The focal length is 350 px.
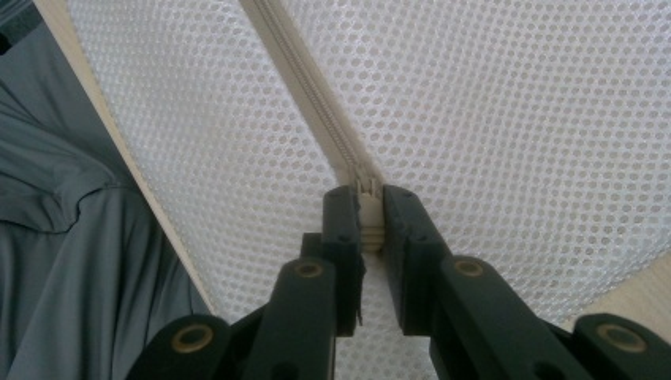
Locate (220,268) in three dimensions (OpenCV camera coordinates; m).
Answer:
(-0.040, 0.028, 0.121)

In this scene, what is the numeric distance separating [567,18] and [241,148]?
0.13m

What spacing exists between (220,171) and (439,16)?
0.10m

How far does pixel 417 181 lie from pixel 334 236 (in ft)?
0.15

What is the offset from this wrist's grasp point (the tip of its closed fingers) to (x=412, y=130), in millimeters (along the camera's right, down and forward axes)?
(17, -26, 0)

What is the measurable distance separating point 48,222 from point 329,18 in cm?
22.4

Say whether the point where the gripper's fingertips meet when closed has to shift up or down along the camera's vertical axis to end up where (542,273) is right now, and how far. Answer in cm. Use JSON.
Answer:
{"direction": "down", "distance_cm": 2.0}

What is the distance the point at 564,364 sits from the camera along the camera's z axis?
4.7 cm

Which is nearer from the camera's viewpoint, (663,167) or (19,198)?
(663,167)

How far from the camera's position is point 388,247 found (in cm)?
9.2

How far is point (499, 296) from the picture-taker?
0.200 ft

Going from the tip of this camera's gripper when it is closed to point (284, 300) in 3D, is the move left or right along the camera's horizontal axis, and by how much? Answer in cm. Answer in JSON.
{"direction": "left", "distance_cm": 1.8}

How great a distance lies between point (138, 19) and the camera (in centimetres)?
14.2

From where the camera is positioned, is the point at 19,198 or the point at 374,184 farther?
the point at 19,198

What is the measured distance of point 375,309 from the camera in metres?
0.10

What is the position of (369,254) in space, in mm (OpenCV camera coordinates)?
(10, 19, 104)

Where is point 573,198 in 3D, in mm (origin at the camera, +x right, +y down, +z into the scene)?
(80, 3, 115)

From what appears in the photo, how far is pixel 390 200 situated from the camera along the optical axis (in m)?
0.10

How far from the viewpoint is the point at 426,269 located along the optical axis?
0.07 m

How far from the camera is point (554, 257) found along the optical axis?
0.11 meters

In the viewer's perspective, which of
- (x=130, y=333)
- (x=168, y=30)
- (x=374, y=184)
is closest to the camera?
(x=374, y=184)

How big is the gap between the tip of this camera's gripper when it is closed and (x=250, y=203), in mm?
36

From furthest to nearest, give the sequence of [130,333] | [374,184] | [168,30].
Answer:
[130,333], [168,30], [374,184]

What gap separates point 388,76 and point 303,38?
36mm

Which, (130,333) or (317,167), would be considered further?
(130,333)

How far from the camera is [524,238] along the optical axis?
0.366 feet
